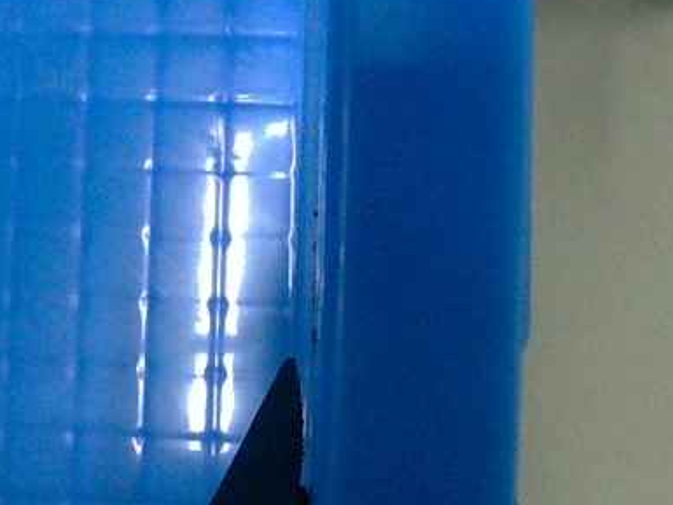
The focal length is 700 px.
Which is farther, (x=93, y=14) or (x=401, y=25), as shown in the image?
(x=93, y=14)

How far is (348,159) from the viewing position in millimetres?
61

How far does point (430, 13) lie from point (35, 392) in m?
0.19

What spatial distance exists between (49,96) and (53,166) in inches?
0.88

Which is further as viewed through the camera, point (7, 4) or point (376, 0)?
point (7, 4)

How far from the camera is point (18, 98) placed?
0.679 feet

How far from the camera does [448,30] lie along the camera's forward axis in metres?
0.06

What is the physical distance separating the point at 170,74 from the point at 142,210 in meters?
0.04

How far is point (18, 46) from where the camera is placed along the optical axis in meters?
0.21

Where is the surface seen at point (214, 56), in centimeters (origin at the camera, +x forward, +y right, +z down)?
(21.3, -3.8, -6.1)

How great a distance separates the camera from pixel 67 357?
0.21 meters

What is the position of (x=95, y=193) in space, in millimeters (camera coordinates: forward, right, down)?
(208, -74, -18)

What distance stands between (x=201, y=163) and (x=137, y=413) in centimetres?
8.0

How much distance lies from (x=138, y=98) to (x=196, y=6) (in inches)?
1.35

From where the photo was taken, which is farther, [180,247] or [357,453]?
[180,247]

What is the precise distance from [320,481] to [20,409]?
17.6cm

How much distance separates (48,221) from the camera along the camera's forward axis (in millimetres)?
206

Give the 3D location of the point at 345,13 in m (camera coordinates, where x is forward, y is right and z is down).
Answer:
(0.062, 0.001, -0.021)

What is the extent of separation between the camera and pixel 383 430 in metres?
0.06

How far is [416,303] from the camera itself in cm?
6.3

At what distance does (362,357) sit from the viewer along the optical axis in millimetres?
63
